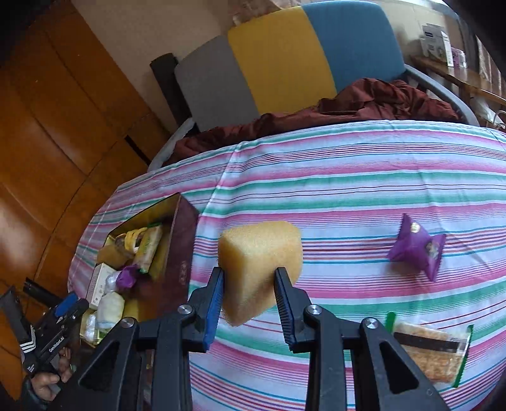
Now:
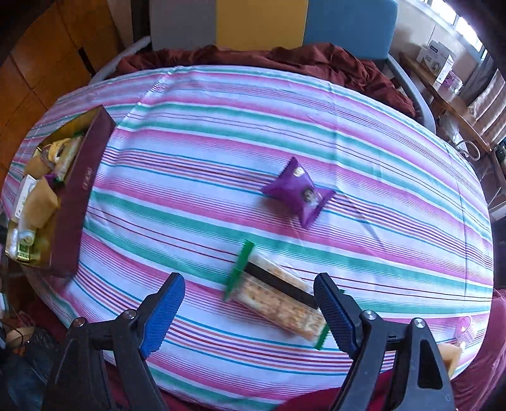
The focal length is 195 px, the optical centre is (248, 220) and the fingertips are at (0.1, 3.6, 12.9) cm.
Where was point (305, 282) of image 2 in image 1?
[442, 332]
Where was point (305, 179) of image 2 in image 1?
[422, 233]
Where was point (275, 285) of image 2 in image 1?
[421, 345]
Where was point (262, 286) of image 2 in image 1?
[411, 350]
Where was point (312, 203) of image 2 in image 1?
[434, 254]
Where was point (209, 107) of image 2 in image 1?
[298, 179]
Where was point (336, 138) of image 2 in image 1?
[423, 178]
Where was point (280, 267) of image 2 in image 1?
[422, 327]
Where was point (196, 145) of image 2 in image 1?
[304, 224]
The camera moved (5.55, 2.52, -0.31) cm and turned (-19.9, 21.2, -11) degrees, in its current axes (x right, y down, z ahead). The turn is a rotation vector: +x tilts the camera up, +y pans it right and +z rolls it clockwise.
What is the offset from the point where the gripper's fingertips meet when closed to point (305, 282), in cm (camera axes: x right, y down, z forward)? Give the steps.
Match in image 1: (442, 332)
Lens distortion: too large to triangulate
Estimated depth: about 16.6 cm
Right of the camera: about 5.1 cm
Down from the camera: about 5.6 cm
Offset = (right, down, depth) - fingertips = (5.1, 5.6, 16.6) - (0.1, 3.6, 12.9) = (5.0, 2.0, 3.7) cm
Between the fingers? no
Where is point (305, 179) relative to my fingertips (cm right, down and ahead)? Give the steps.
Match in image 1: (422, 233)
Lens distortion: too large to triangulate
Estimated depth: about 19.6 cm
Right of the camera: about 5.9 cm
Down from the camera: about -4.3 cm
Offset = (right, down, depth) - fingertips = (5.9, -4.3, 19.6) - (0.1, 3.6, 12.9) = (5.8, -7.9, 6.7) cm
Between the fingers? no
